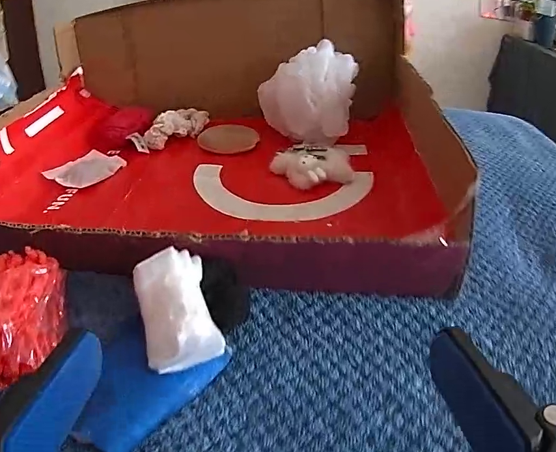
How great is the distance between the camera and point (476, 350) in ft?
0.287

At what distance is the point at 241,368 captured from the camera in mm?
164

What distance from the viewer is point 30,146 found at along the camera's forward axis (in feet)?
1.060

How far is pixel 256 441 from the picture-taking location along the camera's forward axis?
13.4 cm

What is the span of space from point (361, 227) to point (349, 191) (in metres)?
0.047

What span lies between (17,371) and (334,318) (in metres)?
0.144

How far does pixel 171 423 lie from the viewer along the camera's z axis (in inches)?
5.54

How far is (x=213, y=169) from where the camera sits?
1.016 ft

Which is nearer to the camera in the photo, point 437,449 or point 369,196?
point 437,449

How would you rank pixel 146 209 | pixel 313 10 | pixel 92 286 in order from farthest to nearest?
pixel 313 10 → pixel 146 209 → pixel 92 286

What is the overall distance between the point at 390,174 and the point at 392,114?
95 millimetres

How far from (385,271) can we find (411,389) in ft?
0.178

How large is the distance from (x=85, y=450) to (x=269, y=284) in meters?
0.116

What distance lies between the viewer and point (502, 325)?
0.169 meters

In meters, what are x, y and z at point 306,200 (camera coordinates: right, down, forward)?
(0.019, -0.017, 0.270)

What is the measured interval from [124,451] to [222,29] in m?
0.370

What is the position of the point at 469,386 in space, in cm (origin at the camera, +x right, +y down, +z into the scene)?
(4.6, 3.8, 8.2)

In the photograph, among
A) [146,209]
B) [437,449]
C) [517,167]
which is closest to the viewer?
[437,449]

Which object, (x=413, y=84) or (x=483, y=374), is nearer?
(x=483, y=374)

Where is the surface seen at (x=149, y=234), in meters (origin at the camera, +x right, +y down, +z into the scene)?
(-0.058, 0.004, 0.173)

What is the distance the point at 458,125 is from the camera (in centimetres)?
39.6

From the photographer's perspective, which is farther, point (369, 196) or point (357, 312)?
point (369, 196)

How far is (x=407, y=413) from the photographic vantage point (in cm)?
14.0
